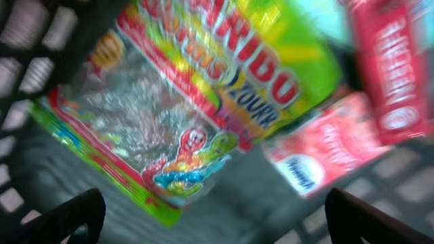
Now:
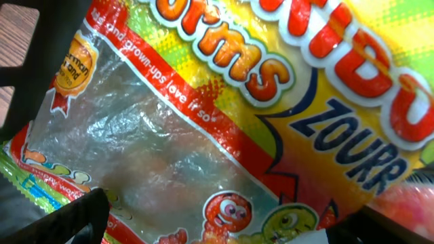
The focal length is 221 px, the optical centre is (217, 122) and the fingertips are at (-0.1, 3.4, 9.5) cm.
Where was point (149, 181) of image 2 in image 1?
[147, 124]
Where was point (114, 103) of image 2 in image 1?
[133, 75]
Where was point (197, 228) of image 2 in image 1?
[174, 152]
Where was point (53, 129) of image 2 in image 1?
[89, 87]
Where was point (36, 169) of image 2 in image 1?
[68, 116]
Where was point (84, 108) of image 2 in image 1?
[112, 76]
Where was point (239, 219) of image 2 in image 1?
[198, 142]
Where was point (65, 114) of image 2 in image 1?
[99, 78]
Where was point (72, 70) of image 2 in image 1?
[105, 52]
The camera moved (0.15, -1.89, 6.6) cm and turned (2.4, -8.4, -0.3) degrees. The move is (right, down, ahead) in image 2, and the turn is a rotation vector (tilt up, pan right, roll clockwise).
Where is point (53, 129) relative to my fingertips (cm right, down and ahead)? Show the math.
Match in image 1: (89, 87)
Lens distortion: small
Without the rotation = (89, 87) rotated by (-2.4, 8.4, 0.3) degrees = (130, 98)
Parallax in x = 130 - 53 = 77 px
Pixels from centre = 130 - 217 = -87 px
Depth = (focal length · move right - pixels from centre · move ahead) / parallax = (221 · 0.15 - (-87) · 6.6) / 77 = (33.15 - (-574.2)) / 77 = 607.35 / 77 = 7.9 cm
Right of the camera = (x - centre x) · depth / focal length = (53 - 217) · 7.9 / 221 = -5.9 cm
Down from the camera = (y - centre y) · depth / focal length = (129 - 122) · 7.9 / 221 = 0.3 cm
From the fingertips = (right, down, depth) - fingertips = (-5.9, 0.3, 7.9) - (-0.1, 3.4, 9.5) = (-5.8, -3.1, -1.6) cm
Between the fingers? no
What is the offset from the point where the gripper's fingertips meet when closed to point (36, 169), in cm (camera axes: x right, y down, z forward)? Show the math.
Match in image 1: (68, 116)
Lens distortion: small
Without the rotation = (68, 116) rotated by (-2.4, 8.4, 0.3) degrees = (111, 125)
Parallax in x = 111 - 36 = 75 px
Pixels from centre = 111 - 217 = -106 px
Depth = (focal length · move right - pixels from centre · move ahead) / parallax = (221 · 0.15 - (-106) · 6.6) / 75 = (33.15 - (-699.6)) / 75 = 732.75 / 75 = 9.8 cm
Right of the camera = (x - centre x) · depth / focal length = (36 - 217) · 9.8 / 221 = -8.0 cm
Down from the camera = (y - centre y) · depth / focal length = (169 - 122) · 9.8 / 221 = 2.1 cm
From the fingertips = (right, down, depth) - fingertips = (-8.0, 2.1, 9.8) - (-0.1, 3.4, 9.5) = (-7.9, -1.3, 0.3) cm
Between the fingers? no
